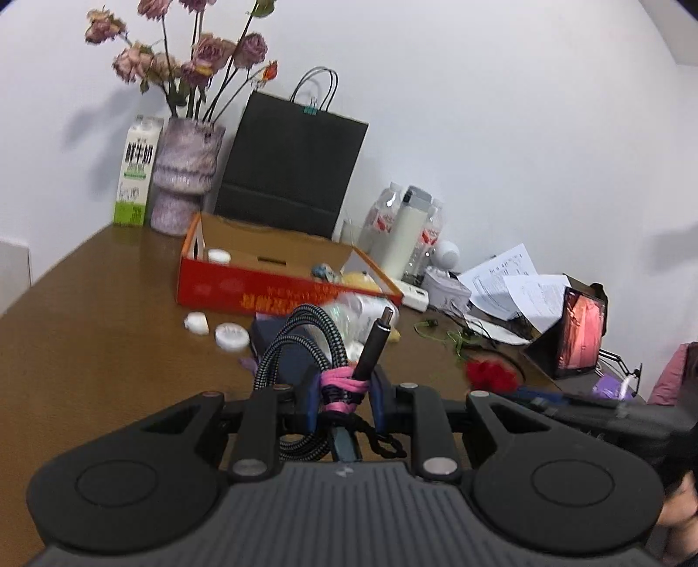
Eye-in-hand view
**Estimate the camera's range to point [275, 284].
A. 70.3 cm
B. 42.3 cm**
B

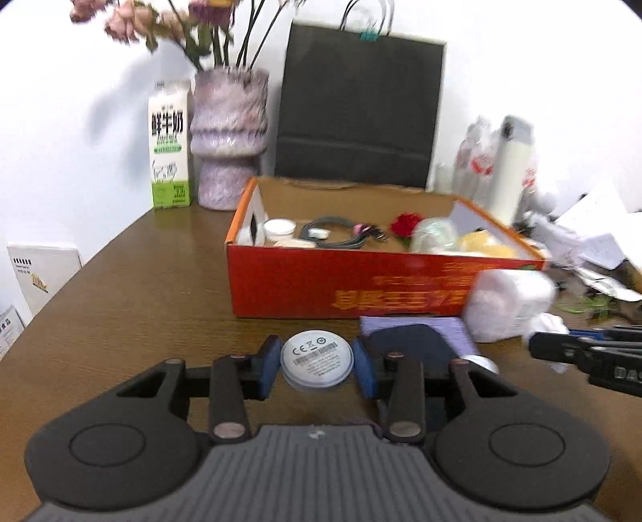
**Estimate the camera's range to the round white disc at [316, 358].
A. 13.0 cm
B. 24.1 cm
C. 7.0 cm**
A

